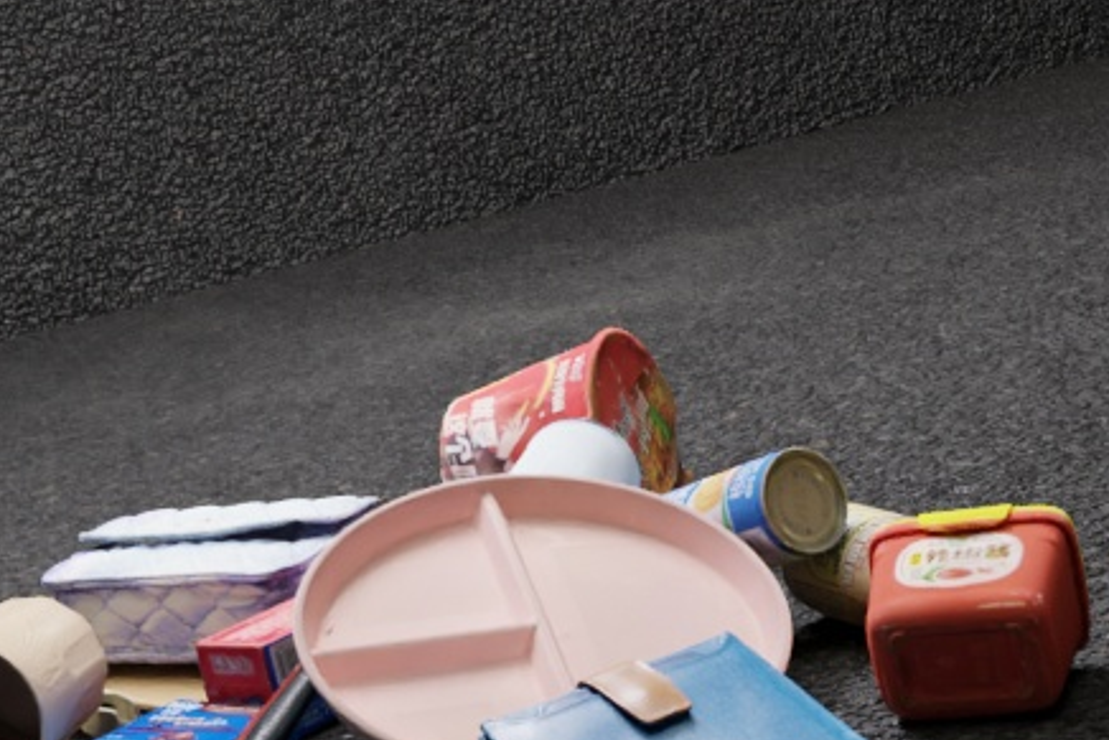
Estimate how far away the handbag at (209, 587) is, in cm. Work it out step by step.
Opposite edges: (41, 583), (376, 496)
True size ≈ 20.0 cm
Apparent size = √((376 − 41)² + (583 − 496)²) = 346 px
Focal length ≈ 2330 px
Depth = focal length × true size / apparent size = 2330 × 20.0 / 346 = 134.7 cm
